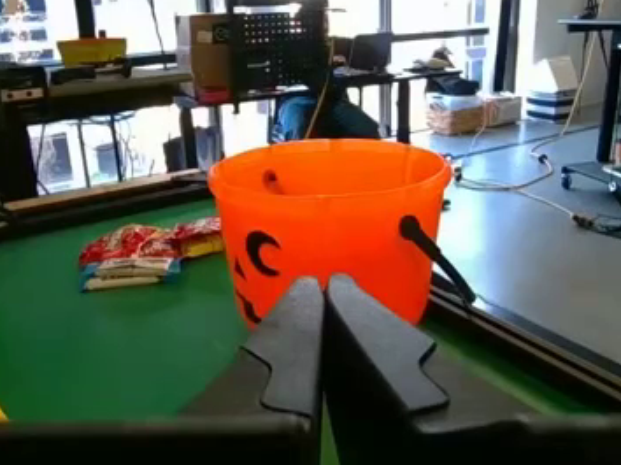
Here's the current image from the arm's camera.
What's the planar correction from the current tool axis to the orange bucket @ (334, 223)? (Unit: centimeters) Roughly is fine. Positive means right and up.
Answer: +3, -8
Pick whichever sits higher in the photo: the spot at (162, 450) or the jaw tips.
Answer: the jaw tips
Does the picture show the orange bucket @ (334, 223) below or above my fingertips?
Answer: above
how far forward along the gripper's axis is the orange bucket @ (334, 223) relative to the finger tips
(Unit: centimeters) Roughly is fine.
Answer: 23
